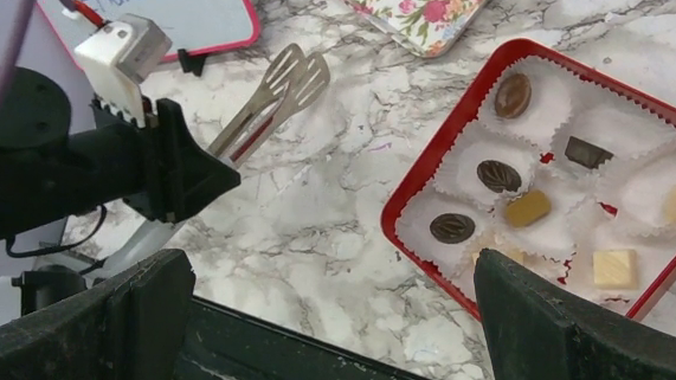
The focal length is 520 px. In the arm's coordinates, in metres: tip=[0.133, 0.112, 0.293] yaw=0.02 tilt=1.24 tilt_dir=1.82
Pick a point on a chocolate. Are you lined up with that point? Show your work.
Chocolate: pixel (451, 227)
Going straight down, the gripper lands at: (559, 317)
Offset right in the picture ~ -0.072 m
Offset up in the picture ~ 0.073 m
Picture right, in the arm's axes = (cos(yaw), sin(yaw)) = (cos(0.02), sin(0.02)) = (1.000, 0.020)
Picture up, in the arm's axes = (-sin(yaw), cos(yaw)) = (-0.020, 1.000)
Move = offset right * picture right + offset up * picture up = -0.072 * (1.000, 0.020) + 0.073 * (-0.020, 1.000) = (-0.073, 0.072) m
Goal = tip + move = (0.133, 0.112) + (-0.073, 0.072) = (0.060, 0.184) m
Length of the move = sqrt((-0.073)**2 + 0.072**2) = 0.103 m
Lined up (within 0.02 m)? 0.103 >= 0.02, so no
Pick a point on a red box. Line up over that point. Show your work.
Red box: pixel (514, 50)
Going straight down, the gripper lands at: (559, 317)
Offset right in the picture ~ 0.002 m
Offset up in the picture ~ 0.196 m
Picture right, in the arm's axes = (cos(yaw), sin(yaw)) = (cos(0.02), sin(0.02)) = (1.000, 0.020)
Picture up, in the arm's axes = (-sin(yaw), cos(yaw)) = (-0.020, 1.000)
Move = offset right * picture right + offset up * picture up = 0.002 * (1.000, 0.020) + 0.196 * (-0.020, 1.000) = (-0.002, 0.196) m
Goal = tip + move = (0.133, 0.112) + (-0.002, 0.196) = (0.131, 0.308) m
Length of the move = sqrt((-0.002)**2 + 0.196**2) = 0.196 m
Lined up before the move (within 0.02 m)? 0.196 >= 0.02, so no
